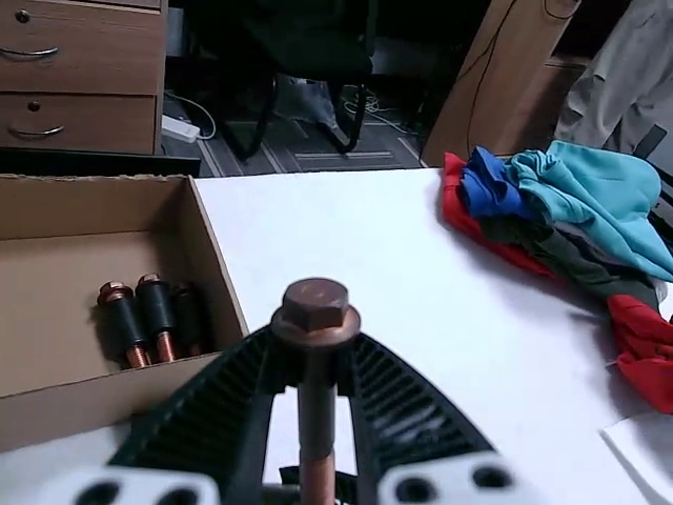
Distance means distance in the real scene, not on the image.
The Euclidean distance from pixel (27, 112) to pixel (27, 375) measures 100 cm.
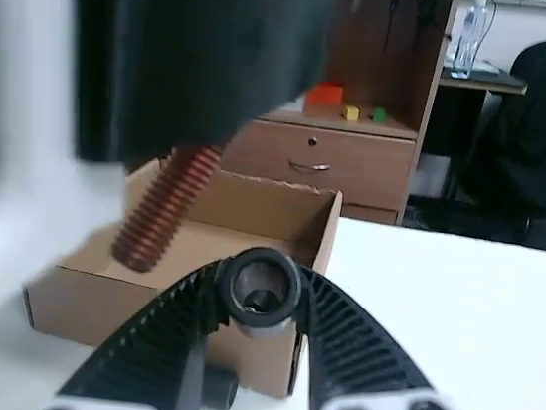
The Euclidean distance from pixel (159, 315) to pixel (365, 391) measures 5 cm.
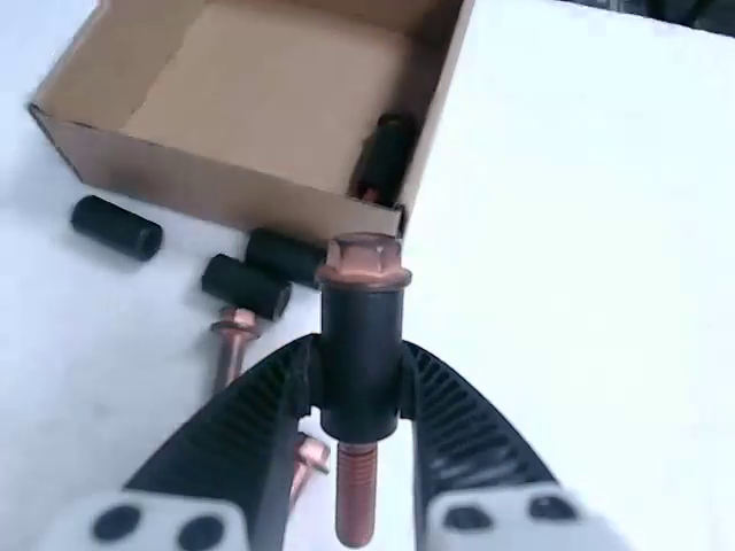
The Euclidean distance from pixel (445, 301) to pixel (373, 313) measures 11 cm.
